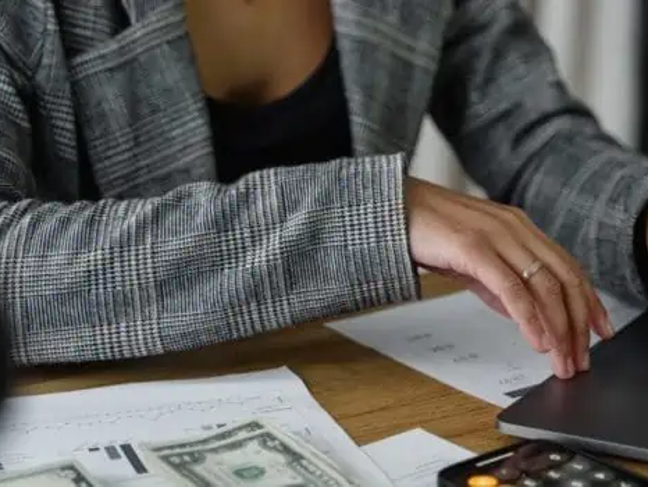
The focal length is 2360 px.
[request] Which is closest to the camera between pixel <338, 2> and pixel <341, 252>?
[reply] Pixel <341, 252>.
[request] How far off is the white paper document at <462, 344> from whoever took this picture? (in feet) A rough figure will do.
[reply] 5 ft.
[request] At what distance from the camera does pixel <91, 214> appear? (in feet) A rough figure will do.
[reply] 5 ft.
